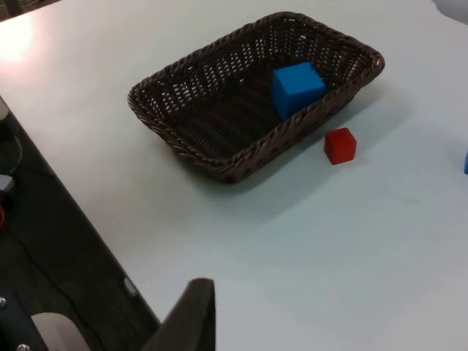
1. Suppose you tipped the photo onto its side so its top edge faced right. Which of the red block at column 340, row 142 or the blue cube at column 297, row 84 would sit nearer the right edge?
the blue cube
2. If objects were handed over in order from the top of the image to the bottom, which of the blue cube at column 297, row 84 or the red block at column 340, row 142 would be handed over last?
the red block
3. Should I tell someone to clear more table space for the basket at column 207, row 104 than for the red block at column 340, row 142?
yes
